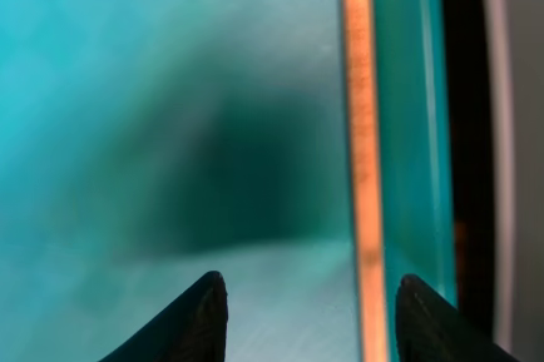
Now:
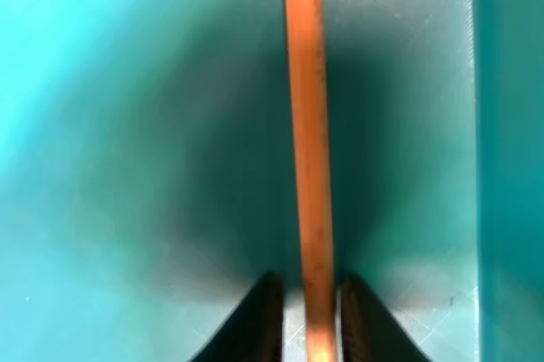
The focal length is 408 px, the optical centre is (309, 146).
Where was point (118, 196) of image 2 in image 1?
[91, 240]
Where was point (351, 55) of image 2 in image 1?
[282, 128]
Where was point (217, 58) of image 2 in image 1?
[180, 129]
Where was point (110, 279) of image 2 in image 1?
[80, 315]
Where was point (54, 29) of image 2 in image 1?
[45, 106]
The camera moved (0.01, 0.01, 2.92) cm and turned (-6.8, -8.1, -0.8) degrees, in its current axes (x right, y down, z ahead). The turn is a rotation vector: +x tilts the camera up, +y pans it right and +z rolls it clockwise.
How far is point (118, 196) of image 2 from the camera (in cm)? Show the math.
Same point in image 1: (91, 240)
Lens distortion: small
With the camera's turn undone = (91, 240) rotated by (6.8, 8.1, 0.8) degrees = (163, 184)
Shift in x = 163 - 118 = 45 px
Pixels from centre = 163 - 309 = -146 px
Depth = (focal length * move right - pixels from centre * move ahead) / shift = (408 * 0.01 - (-146) * 2.92) / 45 = (4.08 - (-426.32)) / 45 = 430.4 / 45 = 9.6 cm
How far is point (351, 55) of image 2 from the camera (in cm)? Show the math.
Same point in image 1: (282, 128)
Lens distortion: small
With the camera's turn undone = (282, 128) rotated by (6.8, 8.1, 0.8) degrees = (340, 79)
Shift in y = 79 - 55 = 24 px
Pixels from centre = 79 - 146 = -67 px
Depth = (focal length * move down - pixels from centre * move ahead) / shift = (408 * 0.01 - (-67) * 2.92) / 24 = (4.08 - (-195.64)) / 24 = 199.72 / 24 = 8.3 cm
